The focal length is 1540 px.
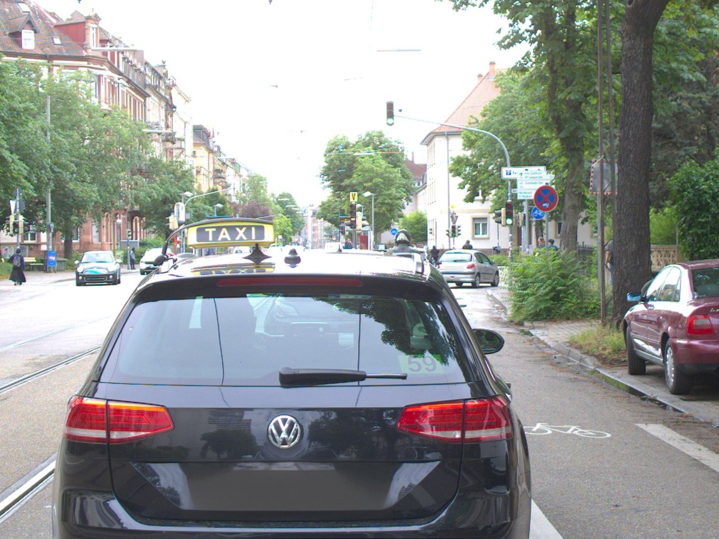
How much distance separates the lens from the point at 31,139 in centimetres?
7916

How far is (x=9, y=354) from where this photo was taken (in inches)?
864

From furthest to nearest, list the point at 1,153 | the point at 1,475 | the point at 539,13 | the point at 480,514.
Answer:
the point at 1,153, the point at 539,13, the point at 1,475, the point at 480,514

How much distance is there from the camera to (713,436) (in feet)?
42.7

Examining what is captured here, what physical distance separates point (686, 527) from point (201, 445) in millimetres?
4362

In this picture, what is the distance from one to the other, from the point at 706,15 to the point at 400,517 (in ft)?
96.8

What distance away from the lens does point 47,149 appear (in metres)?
79.8

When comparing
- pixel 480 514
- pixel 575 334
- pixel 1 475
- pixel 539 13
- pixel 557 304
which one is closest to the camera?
pixel 480 514

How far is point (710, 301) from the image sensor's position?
16.2 meters

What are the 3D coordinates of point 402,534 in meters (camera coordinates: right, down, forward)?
(0.14, 0.85, 4.97)

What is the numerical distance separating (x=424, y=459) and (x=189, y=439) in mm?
766

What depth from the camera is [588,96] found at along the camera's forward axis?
29.7 meters

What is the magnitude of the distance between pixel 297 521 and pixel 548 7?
2510cm

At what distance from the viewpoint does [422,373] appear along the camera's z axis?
513 centimetres

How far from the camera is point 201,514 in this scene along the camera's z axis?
501cm

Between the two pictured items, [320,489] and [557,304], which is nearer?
[320,489]

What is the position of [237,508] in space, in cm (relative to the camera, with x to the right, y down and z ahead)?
(-40, 77, 501)

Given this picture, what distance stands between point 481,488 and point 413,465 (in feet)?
0.83

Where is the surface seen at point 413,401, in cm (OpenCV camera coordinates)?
(18, 43, 507)

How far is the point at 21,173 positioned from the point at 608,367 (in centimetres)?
5811

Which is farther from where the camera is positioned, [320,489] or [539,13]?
[539,13]

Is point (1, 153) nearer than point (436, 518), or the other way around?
point (436, 518)

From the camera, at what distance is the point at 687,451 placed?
39.0 feet
